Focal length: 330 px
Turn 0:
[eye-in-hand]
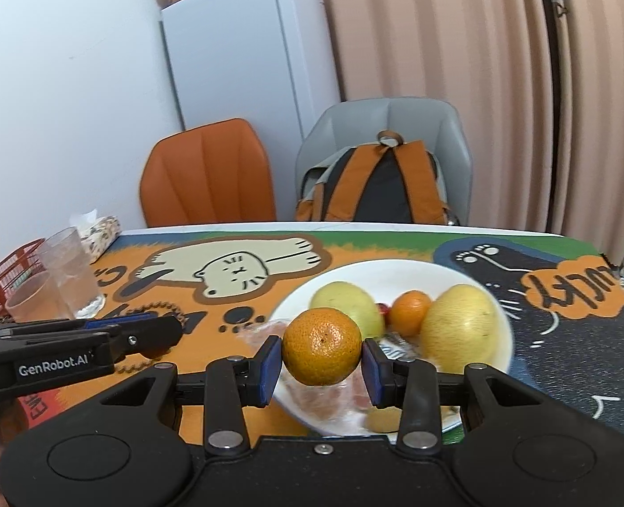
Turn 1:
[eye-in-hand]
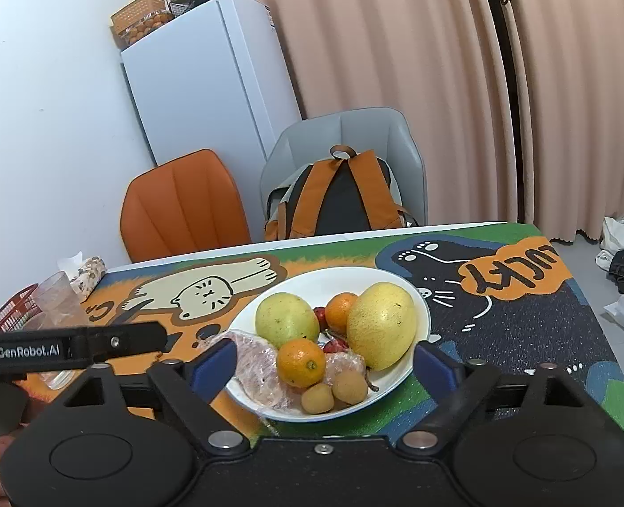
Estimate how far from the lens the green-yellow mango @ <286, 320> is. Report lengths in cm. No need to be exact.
around 30 centimetres
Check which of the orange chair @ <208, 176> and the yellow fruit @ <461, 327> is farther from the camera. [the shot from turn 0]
the orange chair
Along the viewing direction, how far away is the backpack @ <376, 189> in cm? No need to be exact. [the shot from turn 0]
around 72 centimetres
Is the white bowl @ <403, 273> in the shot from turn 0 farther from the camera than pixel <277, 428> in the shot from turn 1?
yes
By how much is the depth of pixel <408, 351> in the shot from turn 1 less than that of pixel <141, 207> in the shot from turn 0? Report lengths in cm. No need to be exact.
79 centimetres
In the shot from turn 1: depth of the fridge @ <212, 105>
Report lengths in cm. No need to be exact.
around 108 centimetres
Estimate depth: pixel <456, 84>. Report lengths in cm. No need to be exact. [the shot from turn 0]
around 119 centimetres
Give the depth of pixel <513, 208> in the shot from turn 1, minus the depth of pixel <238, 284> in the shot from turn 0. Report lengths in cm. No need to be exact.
98 centimetres
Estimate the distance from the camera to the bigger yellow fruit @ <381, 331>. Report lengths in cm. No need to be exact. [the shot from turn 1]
around 26 centimetres
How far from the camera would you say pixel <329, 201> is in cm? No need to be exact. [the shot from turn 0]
around 75 centimetres
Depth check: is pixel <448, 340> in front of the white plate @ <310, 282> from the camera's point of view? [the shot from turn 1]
yes
